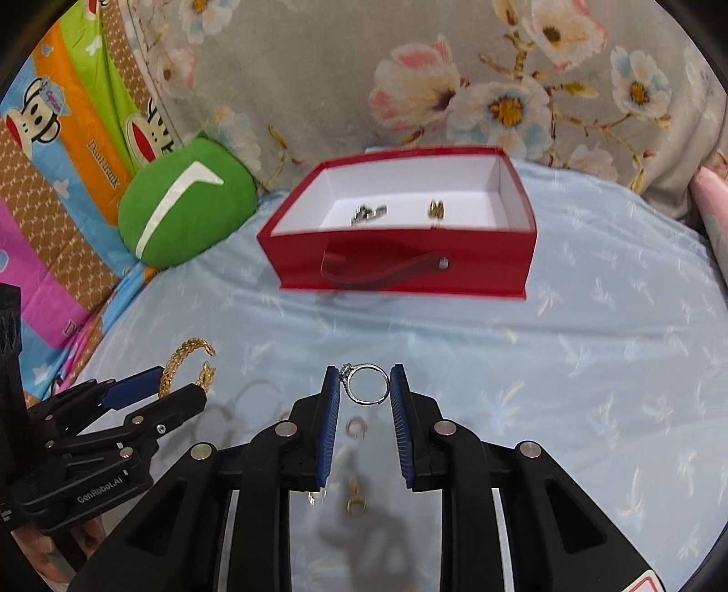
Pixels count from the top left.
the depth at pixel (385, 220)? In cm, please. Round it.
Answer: approx. 44 centimeters
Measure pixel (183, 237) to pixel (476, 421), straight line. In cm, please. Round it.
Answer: approx. 64 centimeters
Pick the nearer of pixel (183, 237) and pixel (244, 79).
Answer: pixel (244, 79)
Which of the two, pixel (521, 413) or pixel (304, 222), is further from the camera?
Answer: pixel (304, 222)
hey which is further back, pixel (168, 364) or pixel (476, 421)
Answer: pixel (476, 421)
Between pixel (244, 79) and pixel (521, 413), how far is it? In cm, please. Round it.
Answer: approx. 70 centimeters
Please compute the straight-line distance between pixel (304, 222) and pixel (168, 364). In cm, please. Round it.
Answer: approx. 32 centimeters
